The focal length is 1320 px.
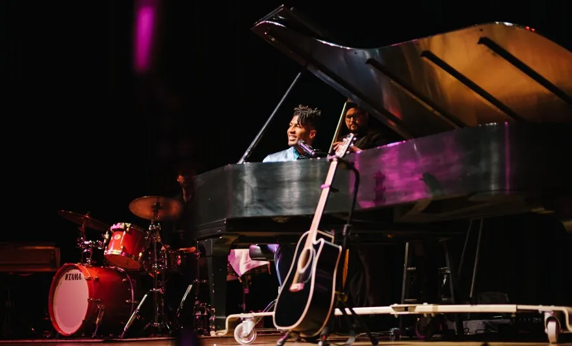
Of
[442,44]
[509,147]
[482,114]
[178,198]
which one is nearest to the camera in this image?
[509,147]

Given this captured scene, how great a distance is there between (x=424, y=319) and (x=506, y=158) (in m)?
3.47

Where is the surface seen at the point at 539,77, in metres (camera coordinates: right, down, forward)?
(1.24, -0.47, 6.49)

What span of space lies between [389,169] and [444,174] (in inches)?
15.9

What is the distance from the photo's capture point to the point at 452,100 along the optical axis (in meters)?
7.40

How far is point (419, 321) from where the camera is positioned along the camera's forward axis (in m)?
8.79

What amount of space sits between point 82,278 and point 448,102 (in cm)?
539

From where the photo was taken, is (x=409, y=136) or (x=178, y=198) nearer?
(x=409, y=136)

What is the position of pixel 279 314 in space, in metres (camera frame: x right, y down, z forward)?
(-0.03, 0.63, 5.87)

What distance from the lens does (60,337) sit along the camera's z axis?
473 inches

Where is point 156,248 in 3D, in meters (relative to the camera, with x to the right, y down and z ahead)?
(-1.13, 0.66, 11.57)

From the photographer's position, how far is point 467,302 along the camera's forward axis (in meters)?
8.68

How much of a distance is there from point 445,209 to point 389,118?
52.6 inches

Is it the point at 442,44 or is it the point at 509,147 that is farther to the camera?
the point at 442,44

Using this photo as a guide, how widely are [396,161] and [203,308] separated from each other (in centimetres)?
599

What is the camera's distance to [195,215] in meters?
7.21

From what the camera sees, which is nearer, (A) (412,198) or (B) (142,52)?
(A) (412,198)

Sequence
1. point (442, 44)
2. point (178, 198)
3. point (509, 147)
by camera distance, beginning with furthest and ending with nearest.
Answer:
point (178, 198) → point (442, 44) → point (509, 147)

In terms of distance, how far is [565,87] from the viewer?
6.55m

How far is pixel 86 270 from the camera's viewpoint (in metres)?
11.7

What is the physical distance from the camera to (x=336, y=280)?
5855 millimetres

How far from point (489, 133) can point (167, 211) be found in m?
5.70

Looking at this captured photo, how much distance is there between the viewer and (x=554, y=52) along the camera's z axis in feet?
19.5
